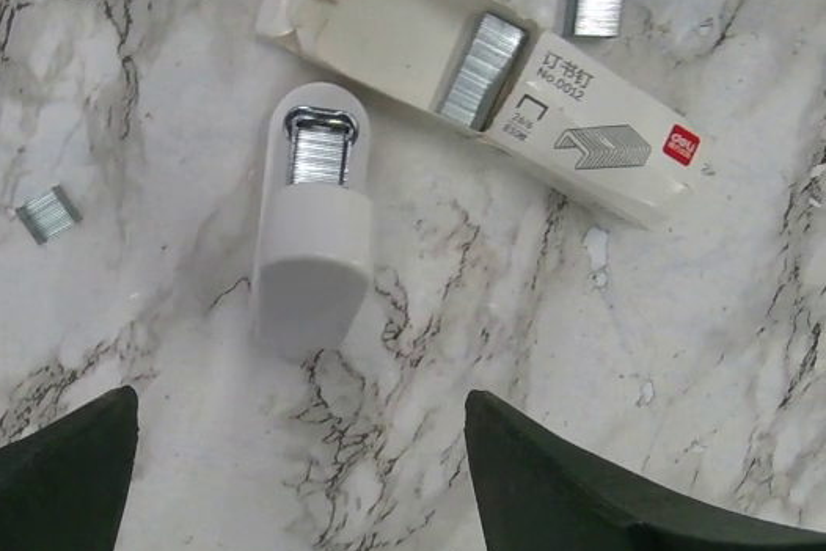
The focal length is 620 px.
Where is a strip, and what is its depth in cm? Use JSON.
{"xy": [481, 69], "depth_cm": 16.0}
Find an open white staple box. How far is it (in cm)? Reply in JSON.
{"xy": [591, 124], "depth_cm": 15.4}
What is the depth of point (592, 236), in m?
0.184
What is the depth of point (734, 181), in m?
0.181
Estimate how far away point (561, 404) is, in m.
0.201
